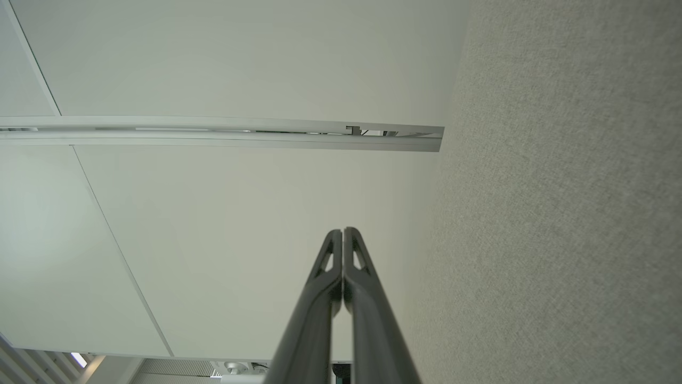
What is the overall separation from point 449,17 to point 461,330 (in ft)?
1.963

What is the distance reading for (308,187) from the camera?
736mm

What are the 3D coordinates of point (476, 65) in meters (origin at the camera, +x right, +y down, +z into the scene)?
(0.149, -0.162, 0.284)

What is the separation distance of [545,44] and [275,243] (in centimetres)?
77.4

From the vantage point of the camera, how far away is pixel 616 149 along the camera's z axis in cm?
12.6

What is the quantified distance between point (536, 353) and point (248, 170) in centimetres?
70.1

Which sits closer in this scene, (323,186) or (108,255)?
(323,186)

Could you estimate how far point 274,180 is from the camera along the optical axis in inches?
28.65

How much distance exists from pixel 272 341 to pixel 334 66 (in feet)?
3.363

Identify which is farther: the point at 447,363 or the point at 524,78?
the point at 447,363

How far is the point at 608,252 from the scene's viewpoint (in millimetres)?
129

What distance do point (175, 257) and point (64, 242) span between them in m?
0.367

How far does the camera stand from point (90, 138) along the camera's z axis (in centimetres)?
66.7

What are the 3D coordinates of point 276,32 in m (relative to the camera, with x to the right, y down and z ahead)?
(-0.140, -0.389, 0.558)

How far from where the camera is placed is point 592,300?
0.137 m

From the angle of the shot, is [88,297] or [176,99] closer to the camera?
[176,99]

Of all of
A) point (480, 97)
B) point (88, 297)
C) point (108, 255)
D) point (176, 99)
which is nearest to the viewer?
point (480, 97)

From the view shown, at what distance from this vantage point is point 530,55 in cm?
19.3

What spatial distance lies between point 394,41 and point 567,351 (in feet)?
2.001

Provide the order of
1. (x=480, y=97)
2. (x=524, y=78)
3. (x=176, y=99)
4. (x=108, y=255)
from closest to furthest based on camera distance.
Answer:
(x=524, y=78) → (x=480, y=97) → (x=176, y=99) → (x=108, y=255)

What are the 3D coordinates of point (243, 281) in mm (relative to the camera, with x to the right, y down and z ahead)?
(-342, 242, 913)

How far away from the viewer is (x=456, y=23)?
0.537 meters

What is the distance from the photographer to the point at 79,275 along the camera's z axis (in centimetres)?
89.6
